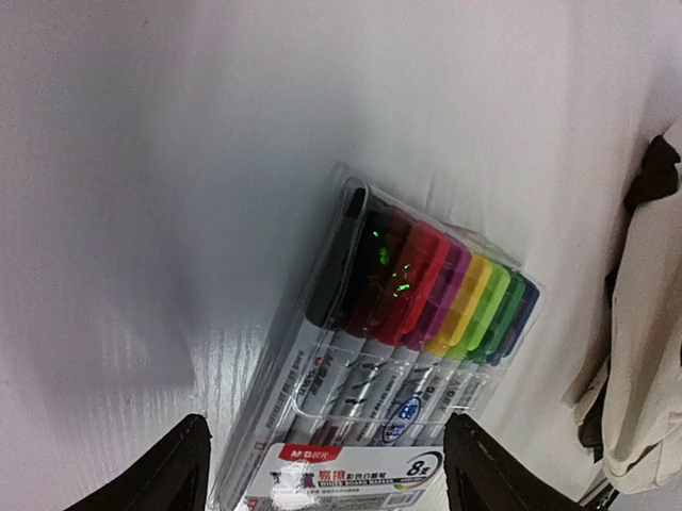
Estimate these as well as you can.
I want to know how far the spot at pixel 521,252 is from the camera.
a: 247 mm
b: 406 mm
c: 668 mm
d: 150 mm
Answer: d
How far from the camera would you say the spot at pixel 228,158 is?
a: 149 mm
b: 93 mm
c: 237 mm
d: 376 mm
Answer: b
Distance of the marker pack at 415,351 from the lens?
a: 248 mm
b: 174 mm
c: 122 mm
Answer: c
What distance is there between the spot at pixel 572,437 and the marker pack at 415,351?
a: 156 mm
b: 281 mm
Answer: b
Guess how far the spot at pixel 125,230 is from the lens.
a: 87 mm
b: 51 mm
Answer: a
